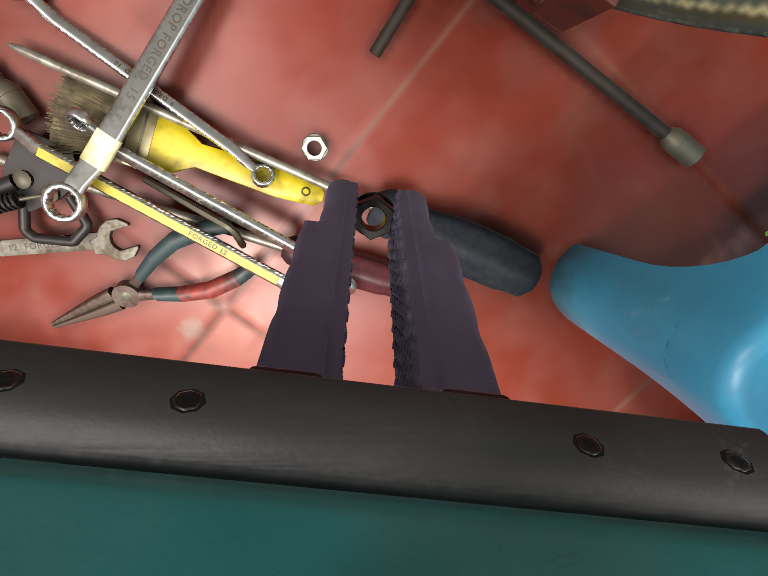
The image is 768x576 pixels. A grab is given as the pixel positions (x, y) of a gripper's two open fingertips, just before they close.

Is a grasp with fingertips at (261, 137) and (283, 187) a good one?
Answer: No

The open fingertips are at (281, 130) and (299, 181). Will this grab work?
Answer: No

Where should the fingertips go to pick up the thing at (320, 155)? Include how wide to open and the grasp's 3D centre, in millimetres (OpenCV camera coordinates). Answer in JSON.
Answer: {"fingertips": [[295, 125], [335, 168]], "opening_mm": 38, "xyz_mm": [-46, -94, 343]}

